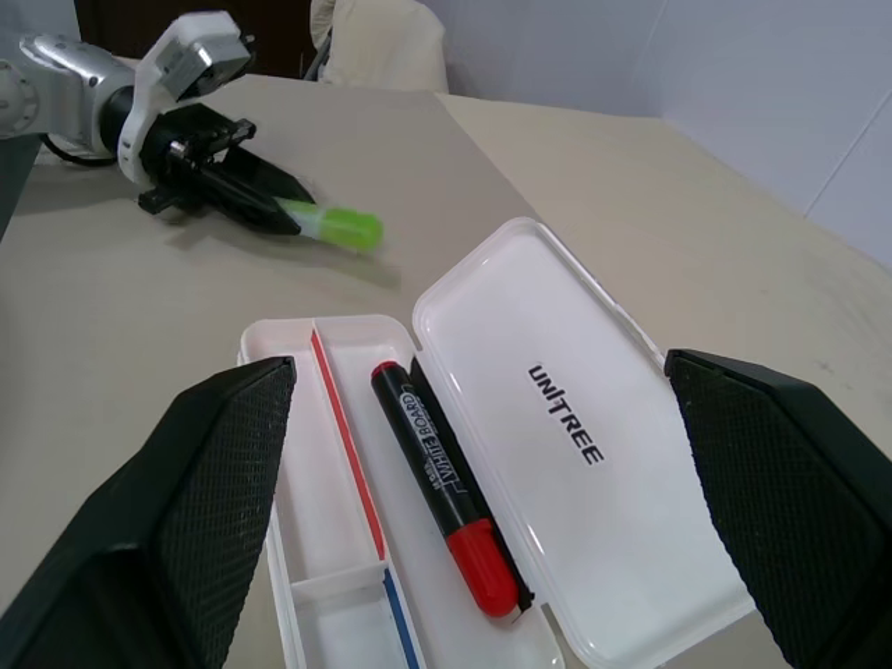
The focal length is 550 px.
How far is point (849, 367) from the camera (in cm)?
42.5
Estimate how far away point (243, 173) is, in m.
0.371
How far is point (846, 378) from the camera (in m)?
0.410
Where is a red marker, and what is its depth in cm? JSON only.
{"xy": [466, 530], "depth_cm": 22.2}
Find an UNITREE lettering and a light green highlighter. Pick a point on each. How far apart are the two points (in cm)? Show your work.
UNITREE lettering: pixel (555, 396), depth ~ 24.6 cm
Light green highlighter: pixel (349, 229), depth ~ 35.8 cm
Gap in the image plane ~ 14.6 cm
Depth gap = 35.8 - 24.6 = 11.2 cm
Total distance = sqrt(gap in the image plane**2 + depth gap**2) = sqrt(14.6**2 + 11.2**2) = 18.4 cm
